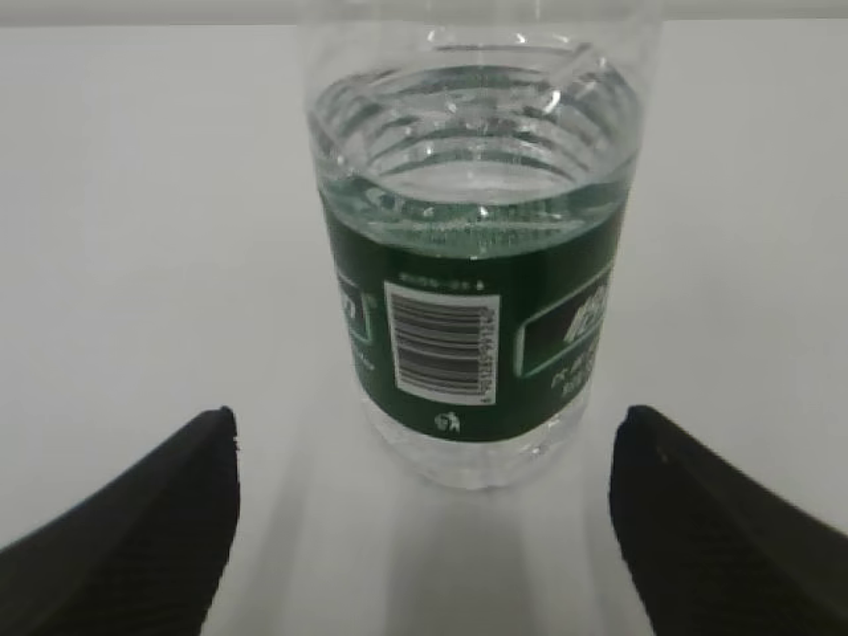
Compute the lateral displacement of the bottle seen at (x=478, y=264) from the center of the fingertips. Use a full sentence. The sideways correction needed to align the end effector with the bottle seen at (x=478, y=264) is 0.4 inches to the right.
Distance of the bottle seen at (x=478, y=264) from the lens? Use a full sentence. The distance between the lens and the bottle seen at (x=478, y=264) is 4.2 inches.
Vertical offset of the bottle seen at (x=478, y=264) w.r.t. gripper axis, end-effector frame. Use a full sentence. In the eye-in-hand camera, the up/down gap between the gripper's aim and the bottle seen at (x=478, y=264) is 1.3 inches up.
